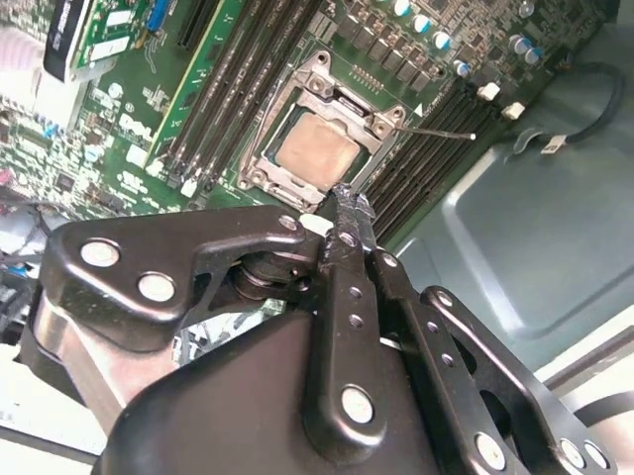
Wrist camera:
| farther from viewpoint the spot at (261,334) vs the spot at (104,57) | The spot at (104,57). |
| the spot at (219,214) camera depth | 4 in. |
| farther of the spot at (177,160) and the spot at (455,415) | The spot at (177,160). |
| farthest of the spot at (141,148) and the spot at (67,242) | The spot at (141,148). |
